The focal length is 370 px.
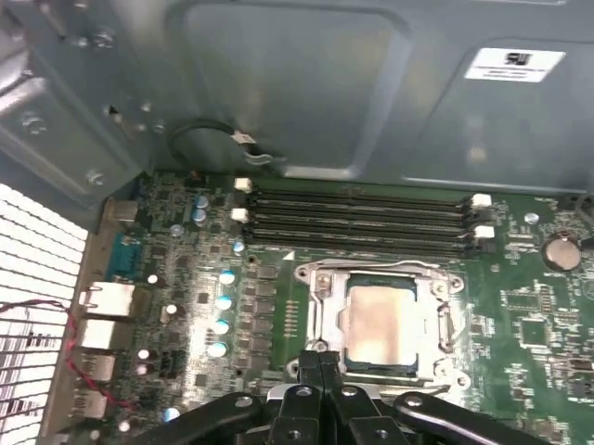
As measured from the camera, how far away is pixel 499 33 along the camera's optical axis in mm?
128

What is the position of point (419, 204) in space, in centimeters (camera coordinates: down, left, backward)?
(-1.4, -8.0, -23.7)

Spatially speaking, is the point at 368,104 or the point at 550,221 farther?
the point at 550,221

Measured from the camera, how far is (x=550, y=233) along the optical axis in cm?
23.4

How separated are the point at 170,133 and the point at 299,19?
0.323 feet

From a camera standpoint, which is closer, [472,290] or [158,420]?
[158,420]

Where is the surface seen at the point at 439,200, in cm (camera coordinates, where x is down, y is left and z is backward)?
(-1.7, -9.4, -24.0)

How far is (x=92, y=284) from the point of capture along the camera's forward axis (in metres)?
0.20

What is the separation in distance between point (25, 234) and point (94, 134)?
50mm

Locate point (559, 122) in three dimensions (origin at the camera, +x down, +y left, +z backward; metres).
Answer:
(-0.049, -0.124, -0.171)

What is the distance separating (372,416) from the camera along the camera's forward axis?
9.8 cm

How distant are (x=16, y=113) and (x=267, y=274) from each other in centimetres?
14.1

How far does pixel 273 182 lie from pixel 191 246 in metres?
0.07

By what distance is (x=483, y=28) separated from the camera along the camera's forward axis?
4.95 inches

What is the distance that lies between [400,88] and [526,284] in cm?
15.1

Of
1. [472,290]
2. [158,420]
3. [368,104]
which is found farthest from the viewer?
[472,290]

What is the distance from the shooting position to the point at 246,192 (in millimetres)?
229

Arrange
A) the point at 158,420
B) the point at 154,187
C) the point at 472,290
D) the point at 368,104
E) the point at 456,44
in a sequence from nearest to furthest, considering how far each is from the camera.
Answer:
the point at 456,44 → the point at 368,104 → the point at 158,420 → the point at 472,290 → the point at 154,187

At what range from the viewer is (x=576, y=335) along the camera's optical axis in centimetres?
21.5

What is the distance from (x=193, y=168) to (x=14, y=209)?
0.11m

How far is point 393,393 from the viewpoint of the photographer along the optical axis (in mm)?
201

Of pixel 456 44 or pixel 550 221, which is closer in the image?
pixel 456 44

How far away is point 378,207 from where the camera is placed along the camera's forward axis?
0.24 meters
